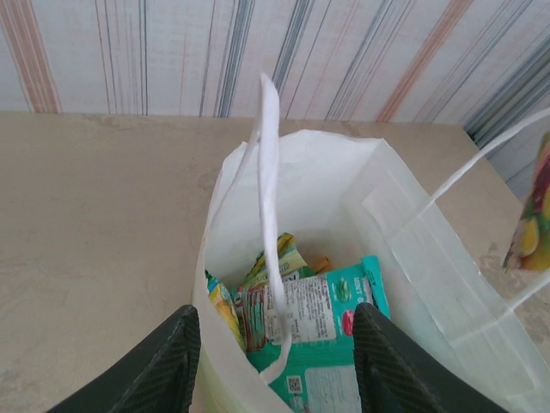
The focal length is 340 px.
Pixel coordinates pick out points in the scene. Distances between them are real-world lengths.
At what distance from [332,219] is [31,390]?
0.322 meters

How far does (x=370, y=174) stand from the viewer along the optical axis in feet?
0.853

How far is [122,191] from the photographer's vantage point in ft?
1.488

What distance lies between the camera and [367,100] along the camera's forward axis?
2.163 ft

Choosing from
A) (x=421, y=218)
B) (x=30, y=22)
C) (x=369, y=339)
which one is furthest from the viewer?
(x=30, y=22)

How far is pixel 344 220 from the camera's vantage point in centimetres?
30.4

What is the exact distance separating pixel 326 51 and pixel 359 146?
361mm

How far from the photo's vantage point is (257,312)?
0.947 ft

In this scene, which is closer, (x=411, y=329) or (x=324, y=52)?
(x=411, y=329)

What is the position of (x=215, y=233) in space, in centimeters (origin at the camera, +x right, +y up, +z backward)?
(-4.6, -2.4, -27.2)

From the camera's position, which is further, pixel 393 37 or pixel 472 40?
pixel 472 40

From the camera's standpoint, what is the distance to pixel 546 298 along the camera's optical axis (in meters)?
0.553

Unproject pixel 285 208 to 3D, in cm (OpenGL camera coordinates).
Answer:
(1.3, -0.4, -29.8)

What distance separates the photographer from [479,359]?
0.197 m

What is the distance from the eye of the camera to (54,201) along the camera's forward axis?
1.373 feet

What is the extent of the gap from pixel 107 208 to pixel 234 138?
0.235 meters

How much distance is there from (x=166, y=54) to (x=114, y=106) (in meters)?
0.120
